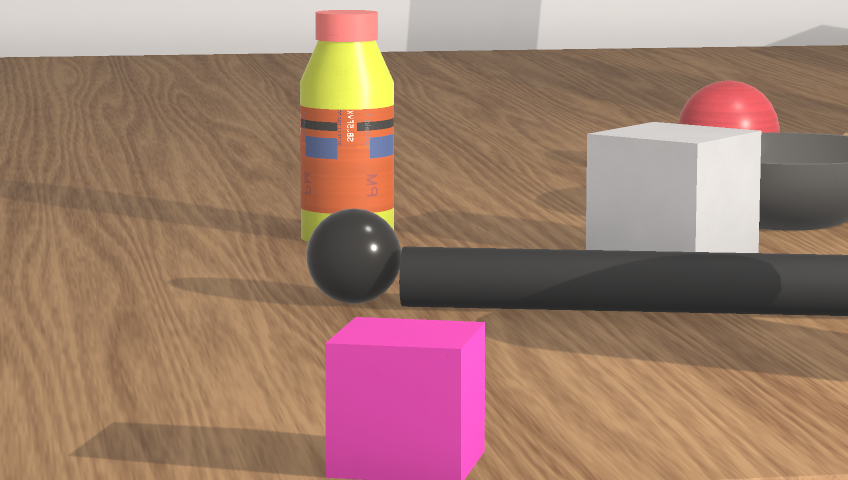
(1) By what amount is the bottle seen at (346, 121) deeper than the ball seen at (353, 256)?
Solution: 0.16 m.
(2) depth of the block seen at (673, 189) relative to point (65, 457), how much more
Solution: 0.33 m.
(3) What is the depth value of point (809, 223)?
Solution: 1.24 m.
